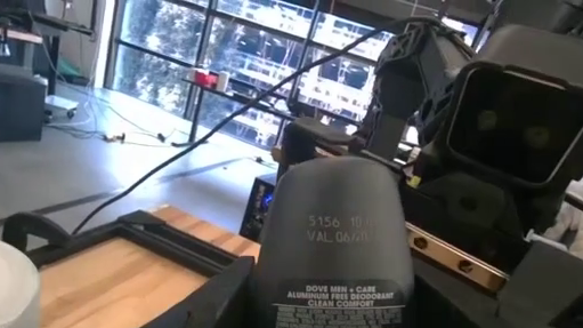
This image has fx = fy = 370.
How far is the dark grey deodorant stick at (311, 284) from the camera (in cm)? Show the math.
Actual span ~ 3.7 cm
Edge pixels: (251, 284), (412, 284)
Apparent span = 412 - 251 = 161 px
Depth = focal length * actual span / apparent span = 370 * 3.7 / 161 = 8.5 cm
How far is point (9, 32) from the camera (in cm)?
293.1
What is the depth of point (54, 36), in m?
3.63
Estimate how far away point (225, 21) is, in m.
4.47
